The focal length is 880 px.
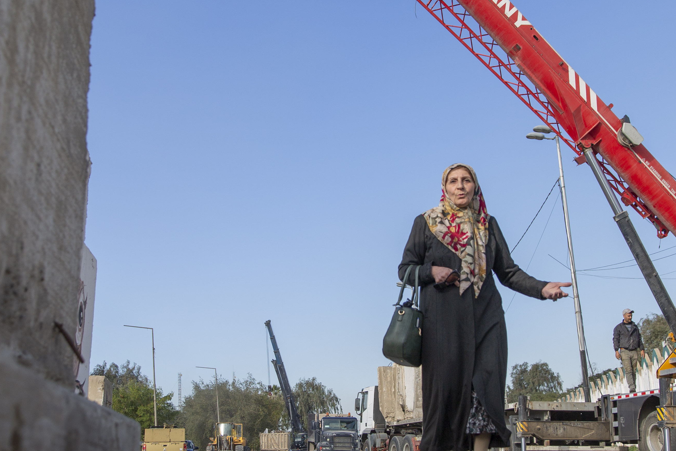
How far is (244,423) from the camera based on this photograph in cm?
7625

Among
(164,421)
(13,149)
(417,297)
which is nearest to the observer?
(13,149)

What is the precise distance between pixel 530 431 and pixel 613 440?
1.62 meters

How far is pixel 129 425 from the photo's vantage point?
424 cm

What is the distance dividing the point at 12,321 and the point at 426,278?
243cm

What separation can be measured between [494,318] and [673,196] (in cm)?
1100

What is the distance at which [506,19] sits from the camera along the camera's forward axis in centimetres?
1570

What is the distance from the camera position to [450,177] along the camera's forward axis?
17.4ft

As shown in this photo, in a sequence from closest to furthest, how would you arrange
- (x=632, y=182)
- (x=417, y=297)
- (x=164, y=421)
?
(x=417, y=297) → (x=632, y=182) → (x=164, y=421)

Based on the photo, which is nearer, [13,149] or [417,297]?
[13,149]

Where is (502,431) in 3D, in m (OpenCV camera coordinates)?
(0.93, 1.16, 4.90)

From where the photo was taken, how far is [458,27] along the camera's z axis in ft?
53.3

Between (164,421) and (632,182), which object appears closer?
(632,182)

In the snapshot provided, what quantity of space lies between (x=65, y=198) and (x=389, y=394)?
21.5 metres

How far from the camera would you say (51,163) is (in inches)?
161

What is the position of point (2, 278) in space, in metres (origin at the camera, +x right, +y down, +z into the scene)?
(-1.25, 0.20, 3.31)

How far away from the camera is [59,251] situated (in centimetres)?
428

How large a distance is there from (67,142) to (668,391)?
12.4 m

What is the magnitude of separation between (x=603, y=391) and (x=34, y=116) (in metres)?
17.5

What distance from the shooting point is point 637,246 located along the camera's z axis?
15488mm

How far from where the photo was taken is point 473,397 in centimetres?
494

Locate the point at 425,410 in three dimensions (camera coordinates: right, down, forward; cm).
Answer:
(50, 107, 505)
